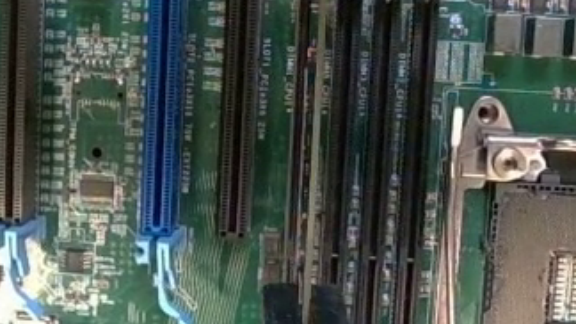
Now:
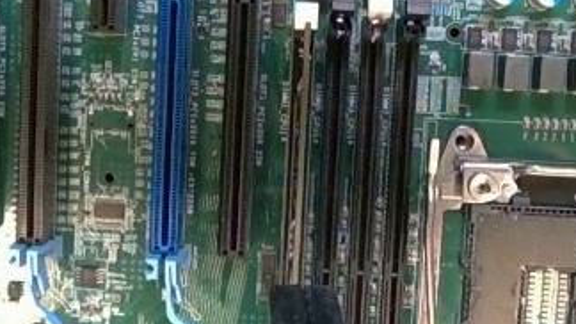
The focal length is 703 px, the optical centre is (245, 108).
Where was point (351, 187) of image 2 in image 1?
[362, 163]
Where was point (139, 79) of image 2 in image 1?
[130, 43]
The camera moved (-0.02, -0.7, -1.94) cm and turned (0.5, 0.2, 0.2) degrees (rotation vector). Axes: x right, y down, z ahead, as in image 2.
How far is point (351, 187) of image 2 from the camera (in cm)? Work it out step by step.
Same point in image 1: (362, 163)
Lens distortion: small
Corrected for the turn = (362, 163) rotated by (-0.5, -0.2, -0.2) degrees = (360, 169)
Shift in y = 169 - 187 = -18 px
Pixels from centre = 169 - 108 = 61 px
Depth = (focal length * move down - pixels from centre * move ahead) / shift = (703 * (-0.7) - 61 * (-1.94)) / (-18) = (-492.1 - (-118.34)) / (-18) = -373.76 / (-18) = 20.8 cm
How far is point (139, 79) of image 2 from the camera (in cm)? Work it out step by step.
Same point in image 1: (130, 43)
Lens distortion: small
Corrected for the turn = (130, 43) rotated by (-0.5, -0.2, -0.2) degrees = (127, 50)
Shift in y = 50 - 79 = -29 px
Pixels from centre = 50 - 108 = -58 px
Depth = (focal length * move down - pixels from centre * move ahead) / shift = (703 * (-0.7) - (-58) * (-1.94)) / (-29) = (-492.1 - 112.52) / (-29) = -604.62 / (-29) = 20.8 cm
